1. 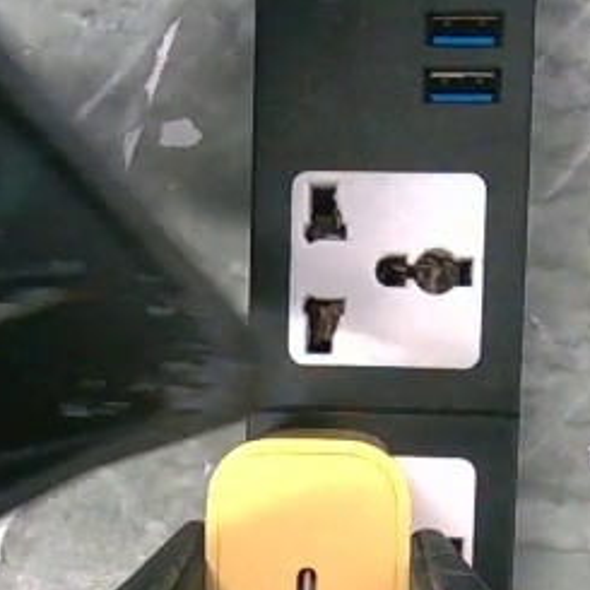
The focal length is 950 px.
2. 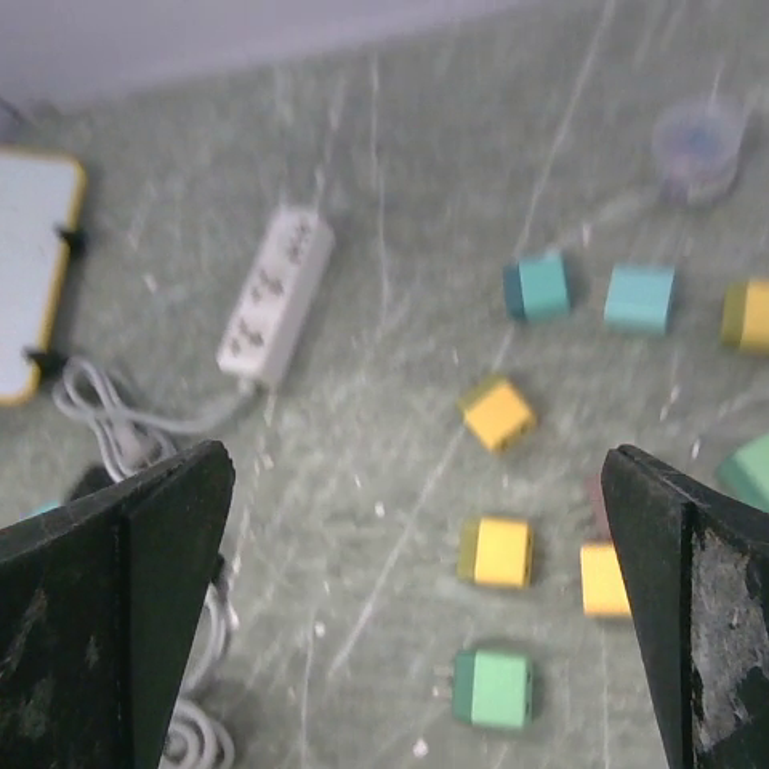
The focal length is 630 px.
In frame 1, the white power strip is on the right.
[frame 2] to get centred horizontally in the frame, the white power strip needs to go right.
